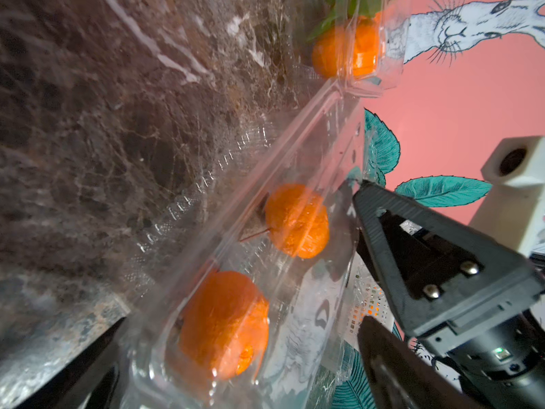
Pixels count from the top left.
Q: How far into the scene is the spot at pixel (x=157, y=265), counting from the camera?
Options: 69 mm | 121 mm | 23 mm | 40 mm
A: 121 mm
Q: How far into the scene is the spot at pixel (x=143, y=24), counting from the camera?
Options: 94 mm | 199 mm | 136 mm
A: 94 mm
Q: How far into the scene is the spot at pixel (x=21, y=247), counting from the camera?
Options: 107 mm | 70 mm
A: 70 mm
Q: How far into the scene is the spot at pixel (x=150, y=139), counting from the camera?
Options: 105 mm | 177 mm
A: 105 mm
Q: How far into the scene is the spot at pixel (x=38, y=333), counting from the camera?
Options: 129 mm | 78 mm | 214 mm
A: 78 mm
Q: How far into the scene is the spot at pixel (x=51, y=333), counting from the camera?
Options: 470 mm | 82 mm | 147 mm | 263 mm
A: 82 mm
